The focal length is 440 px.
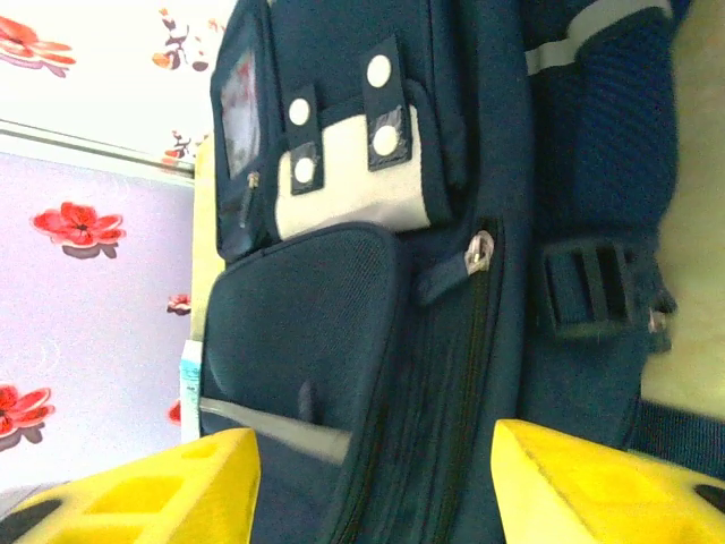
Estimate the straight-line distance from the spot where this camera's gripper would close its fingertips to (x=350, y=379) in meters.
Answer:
0.095

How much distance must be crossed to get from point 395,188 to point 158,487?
0.158m

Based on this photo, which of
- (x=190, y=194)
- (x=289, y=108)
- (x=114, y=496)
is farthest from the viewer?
(x=190, y=194)

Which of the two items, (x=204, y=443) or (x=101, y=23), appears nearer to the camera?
(x=204, y=443)

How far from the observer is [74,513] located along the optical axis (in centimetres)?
6.1

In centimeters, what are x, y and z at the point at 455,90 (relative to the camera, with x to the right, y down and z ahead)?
(3.8, -7.7, 18.6)

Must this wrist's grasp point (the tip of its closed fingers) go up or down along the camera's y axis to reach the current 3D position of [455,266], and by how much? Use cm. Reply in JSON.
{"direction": "up", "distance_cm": 3.9}

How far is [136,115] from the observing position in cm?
60.9

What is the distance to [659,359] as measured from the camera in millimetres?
192

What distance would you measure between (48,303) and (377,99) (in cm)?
63.6

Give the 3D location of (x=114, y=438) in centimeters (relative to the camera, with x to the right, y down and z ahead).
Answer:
(-37.4, 24.7, 65.2)

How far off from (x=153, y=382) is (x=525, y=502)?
0.734 m

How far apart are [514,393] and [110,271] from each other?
696 mm

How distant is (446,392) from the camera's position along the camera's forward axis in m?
0.170

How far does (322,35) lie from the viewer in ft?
0.788

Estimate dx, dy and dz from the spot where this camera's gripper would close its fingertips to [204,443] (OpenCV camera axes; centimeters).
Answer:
(-3.2, -0.4, -1.0)

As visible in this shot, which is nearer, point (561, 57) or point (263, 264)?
point (561, 57)

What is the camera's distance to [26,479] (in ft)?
1.909

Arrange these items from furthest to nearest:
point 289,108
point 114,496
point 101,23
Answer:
point 101,23 → point 289,108 → point 114,496

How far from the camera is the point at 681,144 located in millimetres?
194

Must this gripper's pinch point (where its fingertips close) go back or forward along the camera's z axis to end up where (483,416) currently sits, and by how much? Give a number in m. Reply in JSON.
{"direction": "forward", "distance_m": 0.068}

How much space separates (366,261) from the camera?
0.615 ft

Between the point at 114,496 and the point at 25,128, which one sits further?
the point at 25,128

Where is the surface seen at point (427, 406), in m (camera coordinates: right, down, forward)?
(0.024, 0.052, 0.173)

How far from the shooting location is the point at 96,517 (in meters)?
0.060

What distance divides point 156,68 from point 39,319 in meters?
0.389
